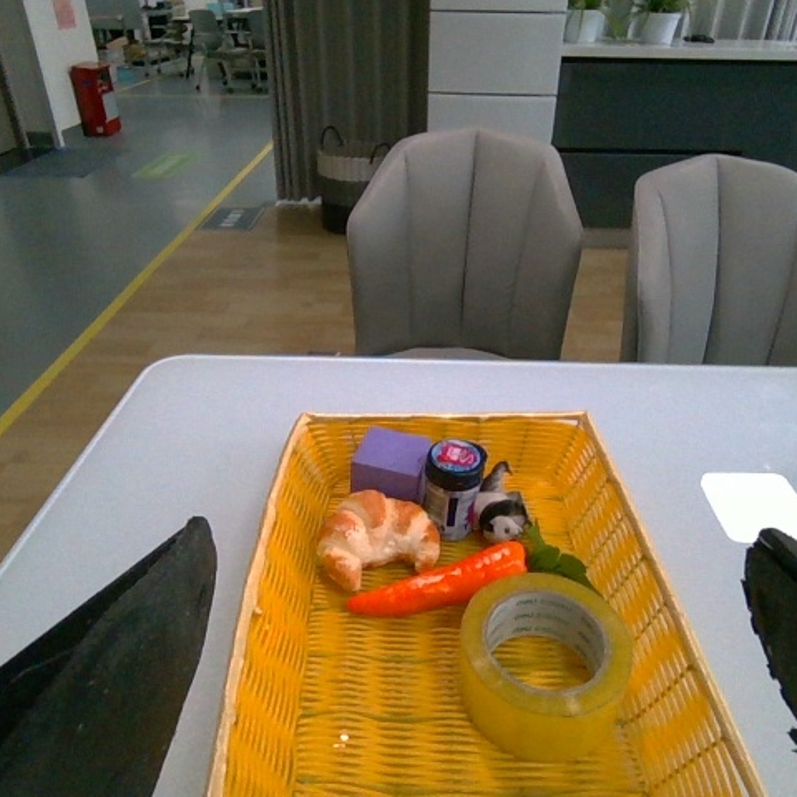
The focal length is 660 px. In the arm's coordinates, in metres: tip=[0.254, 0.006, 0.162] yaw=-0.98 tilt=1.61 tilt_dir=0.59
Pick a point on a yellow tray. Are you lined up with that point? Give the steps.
Yellow tray: at (263, 664)
Where the gripper would land, going straight down: below the image
Offset right in the image ≈ -0.092 m
Offset up in the image ≈ 0.205 m
Image right, in the arm's axes = (cos(yaw), sin(yaw)) = (cos(-0.98), sin(-0.98)) = (0.557, -0.830)
Image up, in the arm's axes = (-sin(yaw), cos(yaw)) = (0.830, 0.557)
Move = offset right × image right + offset up × image up = -0.092 × (0.557, -0.830) + 0.205 × (0.830, 0.557) = (0.119, 0.191) m
New position = tip + move = (0.254, 0.006) + (0.119, 0.191) = (0.373, 0.197) m
Distance to move = √(0.119² + 0.191²) = 0.225 m
Lined up (within 0.02 m)? 0.225 ≥ 0.02, so no
